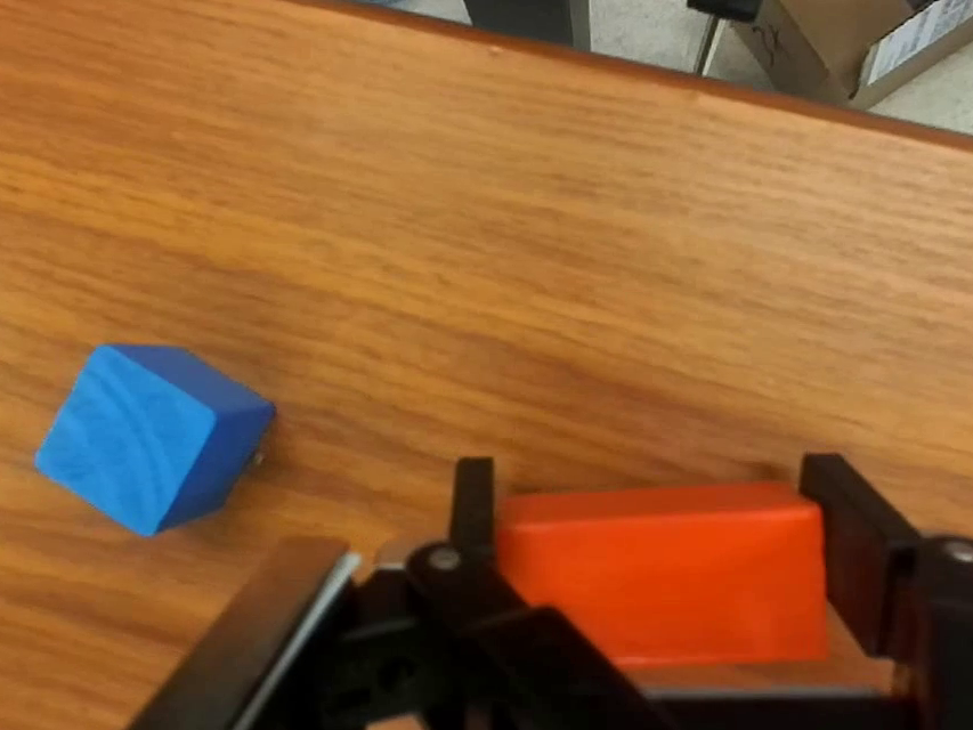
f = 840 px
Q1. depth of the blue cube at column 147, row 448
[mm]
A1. 174 millimetres

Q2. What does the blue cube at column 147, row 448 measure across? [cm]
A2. 4.0 centimetres

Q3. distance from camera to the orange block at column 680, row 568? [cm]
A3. 15.4 centimetres

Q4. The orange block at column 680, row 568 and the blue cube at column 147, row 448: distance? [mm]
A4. 111 millimetres

